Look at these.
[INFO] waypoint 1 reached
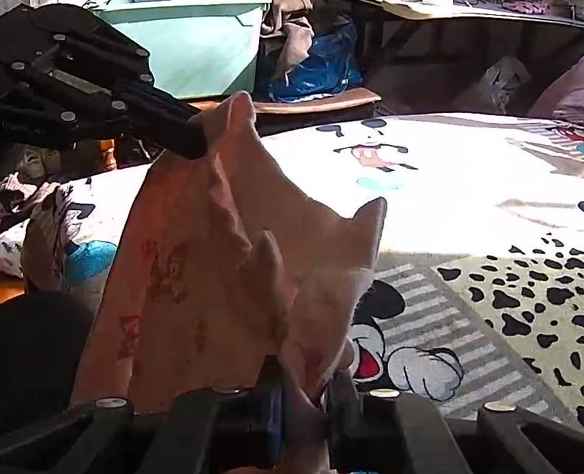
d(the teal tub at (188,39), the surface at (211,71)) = 117 mm
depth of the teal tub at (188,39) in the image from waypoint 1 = 1365 mm
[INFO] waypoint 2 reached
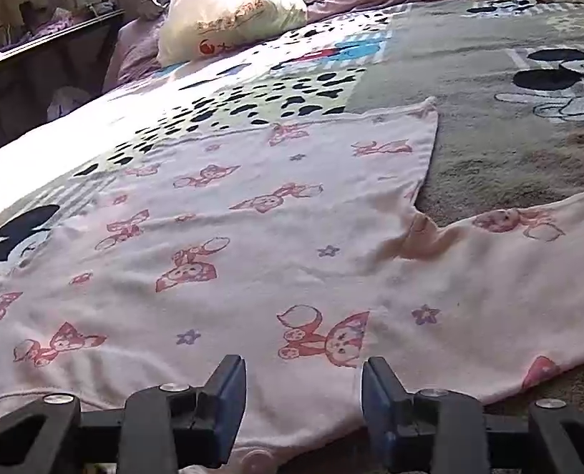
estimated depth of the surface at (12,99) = 2074 mm
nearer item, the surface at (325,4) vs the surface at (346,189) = the surface at (346,189)
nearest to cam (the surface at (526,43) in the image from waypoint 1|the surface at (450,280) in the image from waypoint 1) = the surface at (450,280) in the image from waypoint 1
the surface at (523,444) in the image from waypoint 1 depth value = 69 mm
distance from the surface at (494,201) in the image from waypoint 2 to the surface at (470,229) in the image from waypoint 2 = 40 mm
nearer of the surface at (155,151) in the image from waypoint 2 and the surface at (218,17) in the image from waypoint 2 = the surface at (155,151) in the image from waypoint 2
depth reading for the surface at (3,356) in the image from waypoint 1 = 470 mm
